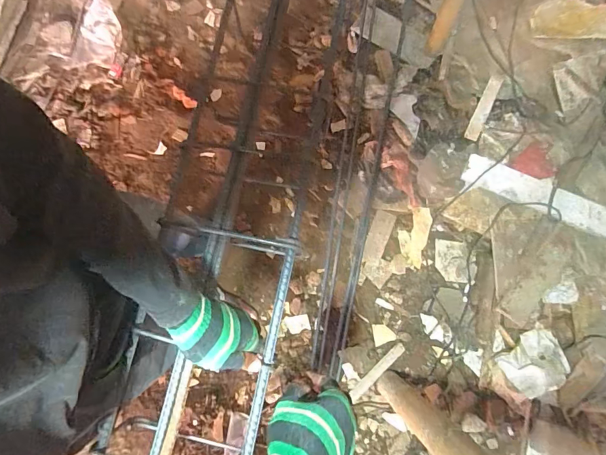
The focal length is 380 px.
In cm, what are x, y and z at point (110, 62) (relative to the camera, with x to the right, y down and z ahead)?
(-74.2, -63.7, 146.6)

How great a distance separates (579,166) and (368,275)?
2.607ft

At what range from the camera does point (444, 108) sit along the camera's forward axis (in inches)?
53.90

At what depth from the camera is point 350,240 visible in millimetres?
1355

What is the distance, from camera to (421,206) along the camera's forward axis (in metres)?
1.36

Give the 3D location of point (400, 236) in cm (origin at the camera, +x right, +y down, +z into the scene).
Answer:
(34.9, 3.3, 136.1)

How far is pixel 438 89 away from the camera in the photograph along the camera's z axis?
140.0cm

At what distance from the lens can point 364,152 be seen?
4.648ft

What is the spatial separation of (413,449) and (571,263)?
806 mm

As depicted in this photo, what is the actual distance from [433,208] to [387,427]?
744 millimetres

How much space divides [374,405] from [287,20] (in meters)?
1.47

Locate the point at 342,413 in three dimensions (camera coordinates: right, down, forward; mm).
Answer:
(44, 209, 429)

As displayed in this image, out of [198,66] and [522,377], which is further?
[198,66]

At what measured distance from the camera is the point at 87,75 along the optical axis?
4.756ft

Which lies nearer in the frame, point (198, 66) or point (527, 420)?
point (527, 420)

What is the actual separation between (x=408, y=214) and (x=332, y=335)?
0.50 m

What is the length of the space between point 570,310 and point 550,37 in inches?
37.56

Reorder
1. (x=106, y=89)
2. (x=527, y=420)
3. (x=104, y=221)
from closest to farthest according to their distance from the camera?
(x=104, y=221) < (x=527, y=420) < (x=106, y=89)

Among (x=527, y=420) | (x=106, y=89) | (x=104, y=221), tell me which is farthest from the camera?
(x=106, y=89)

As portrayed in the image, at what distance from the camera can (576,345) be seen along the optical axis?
127.4 cm

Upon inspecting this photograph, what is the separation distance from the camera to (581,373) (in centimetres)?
123.5

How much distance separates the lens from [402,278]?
1.34m
